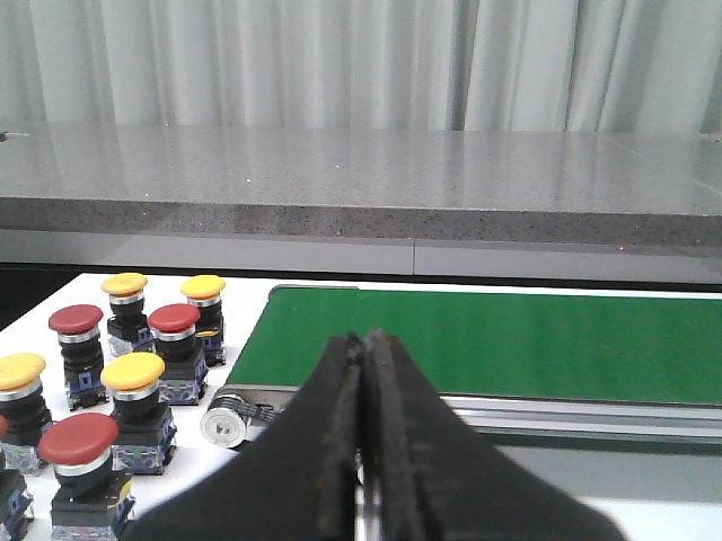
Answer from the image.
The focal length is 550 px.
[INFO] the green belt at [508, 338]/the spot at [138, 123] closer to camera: green belt at [508, 338]
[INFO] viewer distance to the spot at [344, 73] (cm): 111.6
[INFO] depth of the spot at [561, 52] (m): 1.057
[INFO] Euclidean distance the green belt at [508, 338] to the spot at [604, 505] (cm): 12.0
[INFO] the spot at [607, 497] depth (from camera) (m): 0.358
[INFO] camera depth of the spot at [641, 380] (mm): 357
